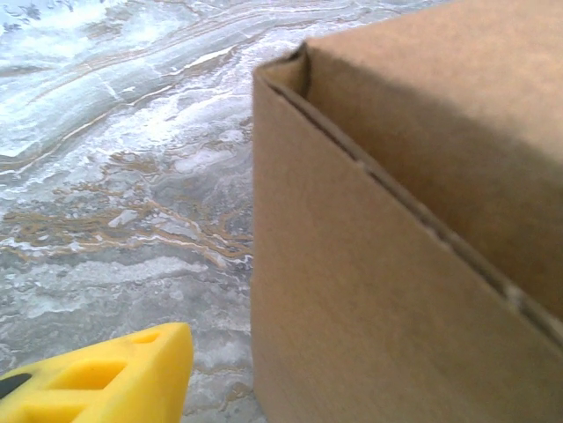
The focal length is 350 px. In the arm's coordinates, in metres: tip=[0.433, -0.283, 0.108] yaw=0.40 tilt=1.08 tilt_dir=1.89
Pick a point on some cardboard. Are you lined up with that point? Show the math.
Cardboard: at (407, 291)
Going straight down, the gripper lands at: (290, 342)
Gap right in the picture ≈ 0.012 m
Gap up in the picture ≈ -0.005 m (measured in the arm's xy plane; from this camera angle, the point appears above the landing spot)
Picture right, in the arm's axes = (cos(yaw), sin(yaw)) = (cos(0.40), sin(0.40)) = (0.921, 0.389)
Picture up, in the arm's axes = (-sin(yaw), cos(yaw)) = (-0.389, 0.921)
Move = gap right × picture right + gap up × picture up = 0.012 × (0.921, 0.389) + (-0.005) × (-0.389, 0.921) = (0.013, 0.000) m
New position = tip + move = (0.433, -0.283) + (0.013, 0.000) = (0.446, -0.283) m
Length of the move = √(0.013² + 0.000²) = 0.013 m
Lined up (within 0.02 m)? 0.013 < 0.02, so yes
